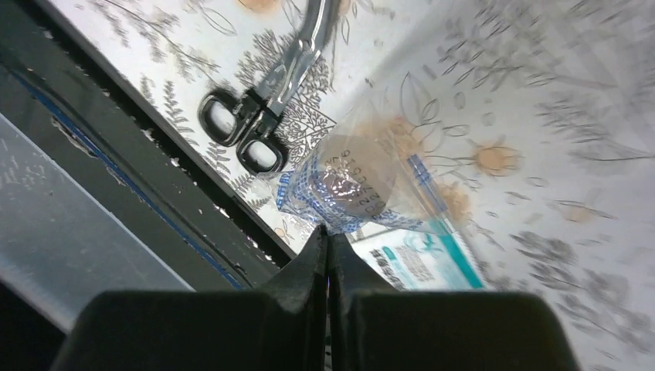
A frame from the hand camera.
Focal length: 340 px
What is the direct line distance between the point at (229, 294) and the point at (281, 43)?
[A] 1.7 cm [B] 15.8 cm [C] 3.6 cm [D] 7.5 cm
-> [B]
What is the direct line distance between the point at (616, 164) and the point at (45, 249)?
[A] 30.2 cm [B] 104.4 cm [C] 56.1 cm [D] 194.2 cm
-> [C]
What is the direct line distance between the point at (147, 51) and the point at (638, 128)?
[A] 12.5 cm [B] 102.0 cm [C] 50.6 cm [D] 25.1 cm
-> [D]
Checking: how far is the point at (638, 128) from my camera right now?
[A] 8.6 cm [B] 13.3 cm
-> [B]
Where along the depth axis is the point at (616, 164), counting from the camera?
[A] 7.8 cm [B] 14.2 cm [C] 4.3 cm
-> [B]
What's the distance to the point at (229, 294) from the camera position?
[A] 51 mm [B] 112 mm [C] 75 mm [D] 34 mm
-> [D]
